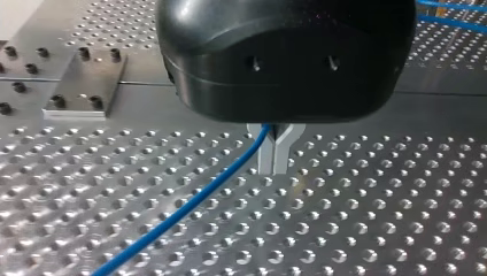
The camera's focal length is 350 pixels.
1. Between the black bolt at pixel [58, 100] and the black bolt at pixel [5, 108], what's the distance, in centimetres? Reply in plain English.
Just about 4.2 cm.
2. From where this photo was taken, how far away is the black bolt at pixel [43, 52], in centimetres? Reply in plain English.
It's roughly 34.8 cm from the lens.
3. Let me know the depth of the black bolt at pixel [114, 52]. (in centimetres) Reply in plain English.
Roughly 35.3 cm.
